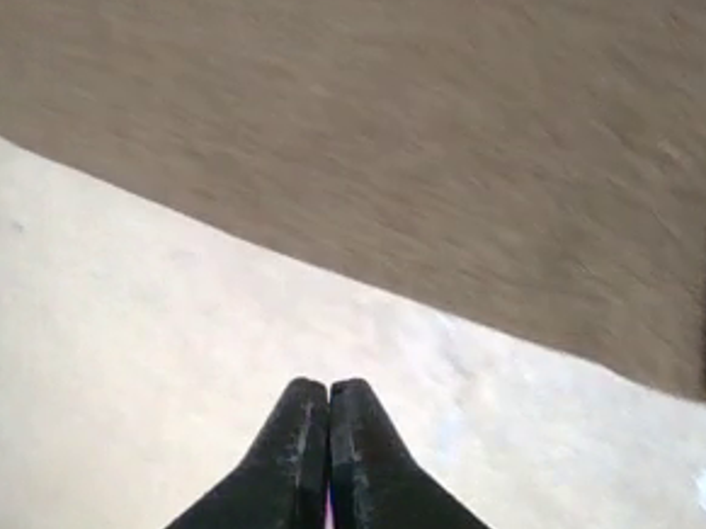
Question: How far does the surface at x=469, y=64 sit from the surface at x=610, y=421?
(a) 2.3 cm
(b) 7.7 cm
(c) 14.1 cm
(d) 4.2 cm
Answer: (b) 7.7 cm

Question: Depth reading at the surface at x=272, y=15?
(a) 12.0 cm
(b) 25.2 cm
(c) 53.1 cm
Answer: (b) 25.2 cm

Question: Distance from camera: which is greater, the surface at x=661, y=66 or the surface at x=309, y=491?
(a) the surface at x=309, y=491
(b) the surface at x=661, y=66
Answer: (b) the surface at x=661, y=66

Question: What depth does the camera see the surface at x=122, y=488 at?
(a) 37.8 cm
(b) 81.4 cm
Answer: (a) 37.8 cm

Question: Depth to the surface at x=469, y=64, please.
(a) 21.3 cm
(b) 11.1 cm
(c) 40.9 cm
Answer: (a) 21.3 cm

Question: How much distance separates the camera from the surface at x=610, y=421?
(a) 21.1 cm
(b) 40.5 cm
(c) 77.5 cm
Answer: (a) 21.1 cm

